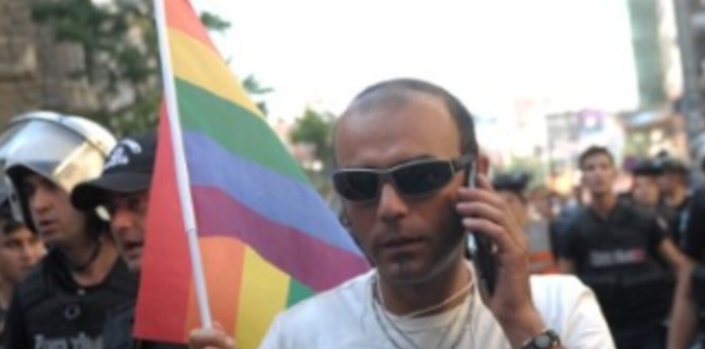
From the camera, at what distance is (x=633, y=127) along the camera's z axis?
59.1 metres

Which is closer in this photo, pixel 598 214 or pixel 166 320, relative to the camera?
pixel 166 320

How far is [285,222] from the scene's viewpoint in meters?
3.79

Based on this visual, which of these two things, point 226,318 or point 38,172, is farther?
point 38,172

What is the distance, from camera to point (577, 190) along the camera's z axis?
2043 centimetres

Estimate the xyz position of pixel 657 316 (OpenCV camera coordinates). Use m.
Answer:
(1.58, 0.74, 9.67)

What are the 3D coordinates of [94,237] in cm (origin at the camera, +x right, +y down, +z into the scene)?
(-69, 17, 498)

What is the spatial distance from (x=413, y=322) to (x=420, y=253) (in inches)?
5.3

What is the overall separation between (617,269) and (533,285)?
6815 millimetres

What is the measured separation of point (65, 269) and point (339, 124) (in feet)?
6.90

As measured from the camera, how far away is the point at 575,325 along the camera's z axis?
2.96 metres

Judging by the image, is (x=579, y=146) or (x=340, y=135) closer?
(x=340, y=135)

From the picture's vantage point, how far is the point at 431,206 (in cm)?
291

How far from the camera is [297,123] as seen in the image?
6985 cm

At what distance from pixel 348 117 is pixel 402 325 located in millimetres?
347

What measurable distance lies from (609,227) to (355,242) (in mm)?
5819

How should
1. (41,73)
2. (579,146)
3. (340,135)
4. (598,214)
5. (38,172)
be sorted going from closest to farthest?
1. (340,135)
2. (38,172)
3. (598,214)
4. (41,73)
5. (579,146)

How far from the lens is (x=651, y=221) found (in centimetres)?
992

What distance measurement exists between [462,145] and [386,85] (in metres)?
0.17

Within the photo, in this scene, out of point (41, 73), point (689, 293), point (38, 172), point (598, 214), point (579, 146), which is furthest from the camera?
point (579, 146)

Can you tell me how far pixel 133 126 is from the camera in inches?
1477

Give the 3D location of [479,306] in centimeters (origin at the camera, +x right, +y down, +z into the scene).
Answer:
(20, 21, 301)

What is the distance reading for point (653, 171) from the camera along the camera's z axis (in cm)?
1304
